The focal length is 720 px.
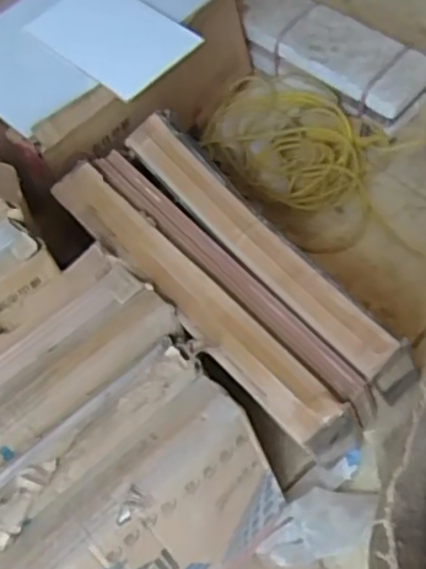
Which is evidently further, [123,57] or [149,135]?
[123,57]

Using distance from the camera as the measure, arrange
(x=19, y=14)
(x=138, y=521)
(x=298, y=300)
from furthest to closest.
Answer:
(x=19, y=14) → (x=298, y=300) → (x=138, y=521)

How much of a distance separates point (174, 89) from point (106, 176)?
0.52 meters

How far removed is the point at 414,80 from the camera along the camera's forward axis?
5.361 ft

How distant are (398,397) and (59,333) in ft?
2.03

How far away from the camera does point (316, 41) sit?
1.72m

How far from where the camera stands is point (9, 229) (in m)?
1.10

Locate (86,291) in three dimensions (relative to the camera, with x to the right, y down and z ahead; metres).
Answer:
(-0.205, 0.011, 1.167)

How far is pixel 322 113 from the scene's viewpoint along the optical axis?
5.556ft

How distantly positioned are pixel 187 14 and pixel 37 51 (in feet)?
1.09

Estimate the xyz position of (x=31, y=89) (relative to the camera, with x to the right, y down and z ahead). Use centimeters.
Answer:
(-41.1, -44.2, 161.3)

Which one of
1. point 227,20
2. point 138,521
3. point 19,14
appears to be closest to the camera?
point 138,521

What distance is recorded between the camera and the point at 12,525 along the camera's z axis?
37.25 inches

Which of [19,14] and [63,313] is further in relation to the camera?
[19,14]

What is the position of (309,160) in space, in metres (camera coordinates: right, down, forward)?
(0.218, -0.281, 1.633)

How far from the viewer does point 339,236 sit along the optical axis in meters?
1.56

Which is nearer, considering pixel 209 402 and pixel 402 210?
pixel 209 402

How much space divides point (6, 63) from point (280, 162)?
0.64m

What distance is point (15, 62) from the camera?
1546mm

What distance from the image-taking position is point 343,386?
103.3cm

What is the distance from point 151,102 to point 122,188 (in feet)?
1.71

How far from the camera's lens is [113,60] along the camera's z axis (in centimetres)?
155.9

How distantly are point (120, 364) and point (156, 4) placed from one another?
0.85 meters
